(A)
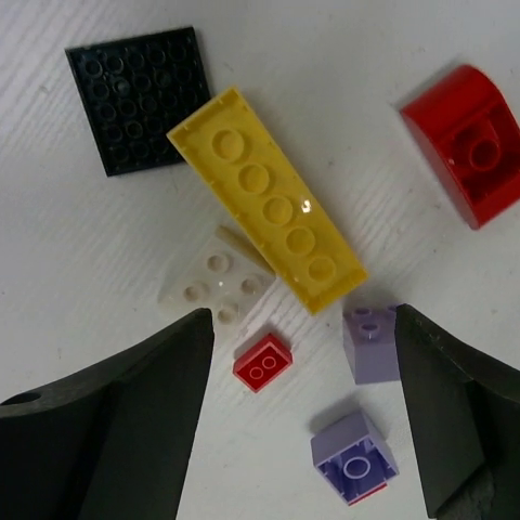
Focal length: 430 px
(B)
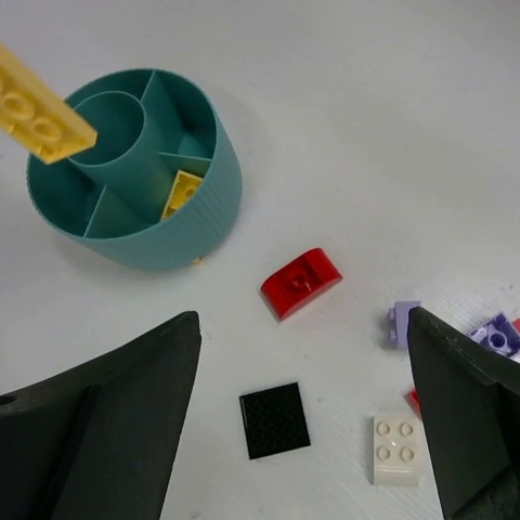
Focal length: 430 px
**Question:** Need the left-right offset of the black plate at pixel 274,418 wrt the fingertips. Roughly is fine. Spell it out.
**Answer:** three centimetres to the left

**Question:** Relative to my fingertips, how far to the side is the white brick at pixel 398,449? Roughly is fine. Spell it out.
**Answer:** six centimetres to the right

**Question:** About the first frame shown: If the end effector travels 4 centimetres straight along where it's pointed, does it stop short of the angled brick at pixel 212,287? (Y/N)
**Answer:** N

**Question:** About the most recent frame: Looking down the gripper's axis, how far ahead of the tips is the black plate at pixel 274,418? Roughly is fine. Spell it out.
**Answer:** four centimetres

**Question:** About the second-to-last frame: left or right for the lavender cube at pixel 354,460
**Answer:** right

